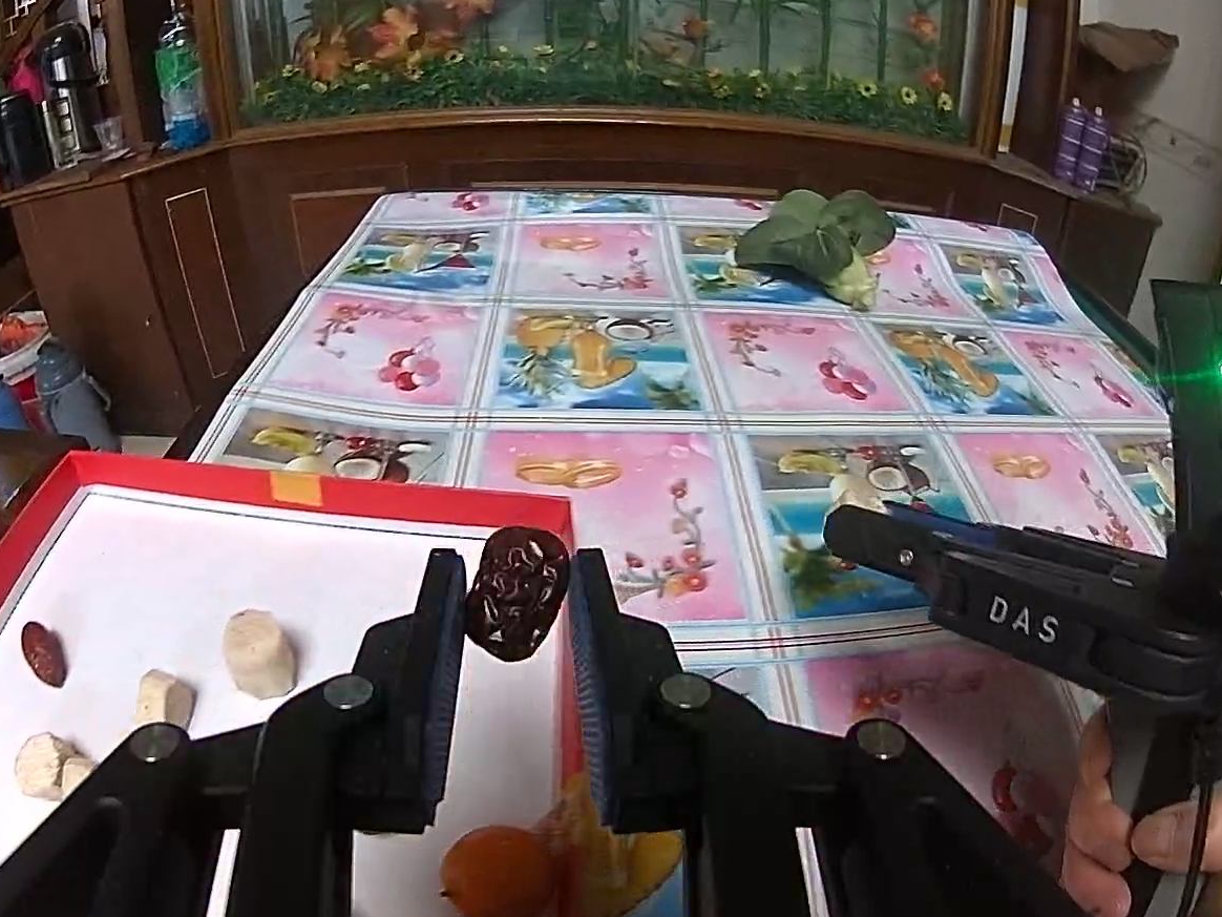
What's the grasp width for the wrinkled dark red date near x=520, y=582 in cm? Number only.
1.6
In the real world, how long is the wrinkled dark red date near x=520, y=582 in cm? Number only.
2.5
In terms of depth, which comes first from the camera: the wrinkled dark red date near x=520, y=582 or the red-rimmed tray?
wrinkled dark red date
